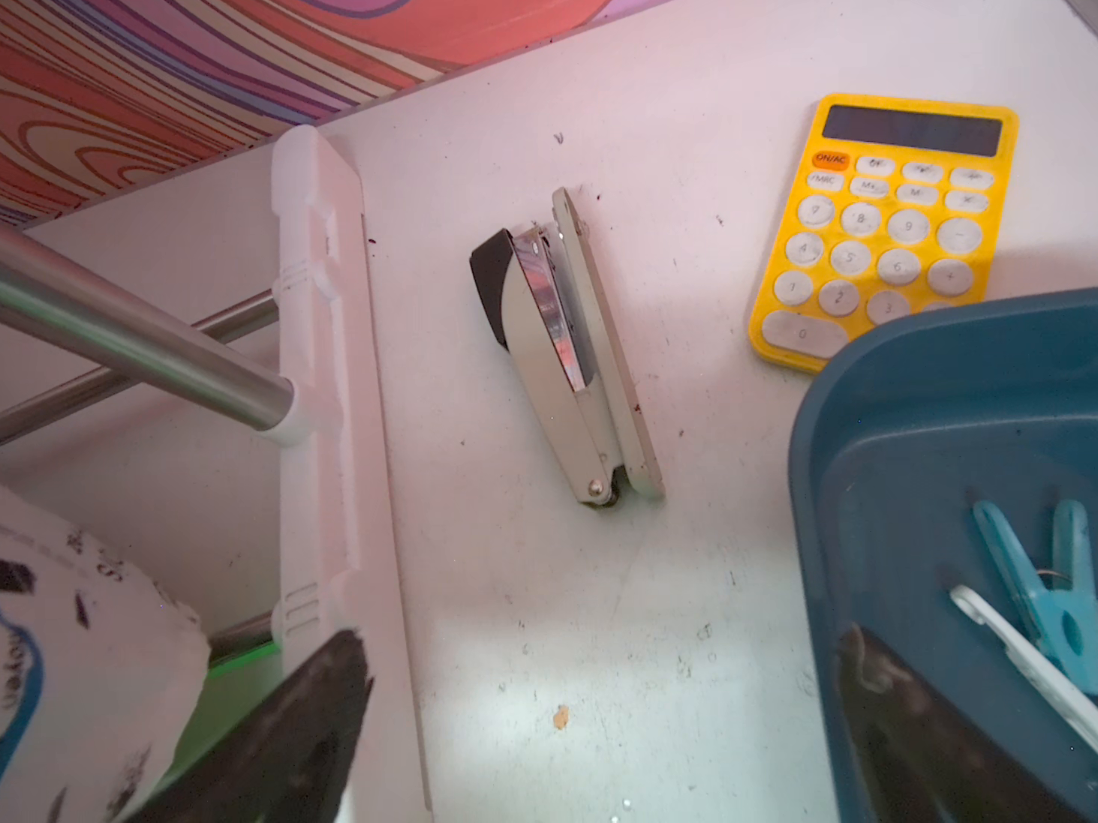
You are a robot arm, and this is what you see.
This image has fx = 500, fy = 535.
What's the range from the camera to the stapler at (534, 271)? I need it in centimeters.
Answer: 25 centimeters
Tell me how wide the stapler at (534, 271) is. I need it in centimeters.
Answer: 5 centimeters
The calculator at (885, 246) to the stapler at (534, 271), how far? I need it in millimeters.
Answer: 162 millimeters
